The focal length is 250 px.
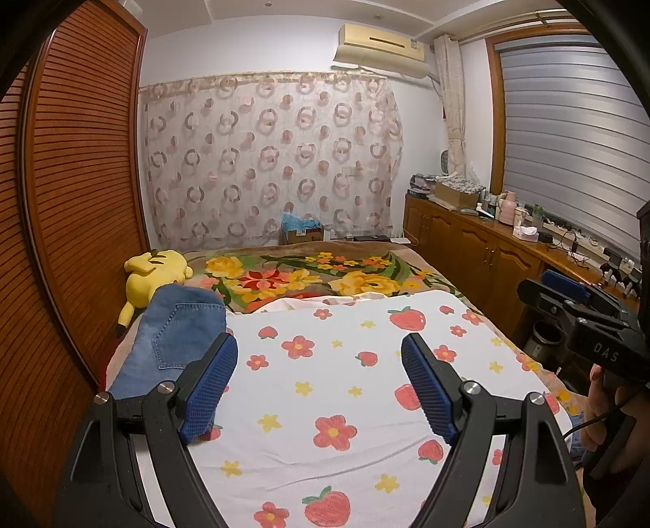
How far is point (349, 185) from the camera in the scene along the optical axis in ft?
6.643

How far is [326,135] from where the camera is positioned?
1.821 metres

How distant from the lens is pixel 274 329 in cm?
43.5

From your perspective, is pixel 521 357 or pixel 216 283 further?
pixel 216 283

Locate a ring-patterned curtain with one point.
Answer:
(268, 154)

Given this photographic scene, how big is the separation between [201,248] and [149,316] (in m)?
1.805

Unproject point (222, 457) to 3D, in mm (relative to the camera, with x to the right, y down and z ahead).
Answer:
(-112, 214, 215)

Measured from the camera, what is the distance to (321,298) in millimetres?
846

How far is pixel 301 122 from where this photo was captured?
68.44 inches

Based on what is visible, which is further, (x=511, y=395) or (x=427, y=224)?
(x=427, y=224)

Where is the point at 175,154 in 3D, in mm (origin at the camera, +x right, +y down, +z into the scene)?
(-1154, -938, 1603)

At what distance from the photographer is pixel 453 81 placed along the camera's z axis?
1431 mm

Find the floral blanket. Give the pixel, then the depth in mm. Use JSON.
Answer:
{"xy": [325, 276], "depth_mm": 1179}

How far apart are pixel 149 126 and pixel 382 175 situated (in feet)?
6.721

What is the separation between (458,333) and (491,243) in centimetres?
117.9

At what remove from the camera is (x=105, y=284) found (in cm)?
67.1

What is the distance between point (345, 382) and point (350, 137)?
1.992 meters

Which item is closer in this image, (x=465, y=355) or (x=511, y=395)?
(x=511, y=395)

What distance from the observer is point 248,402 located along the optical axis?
0.970ft
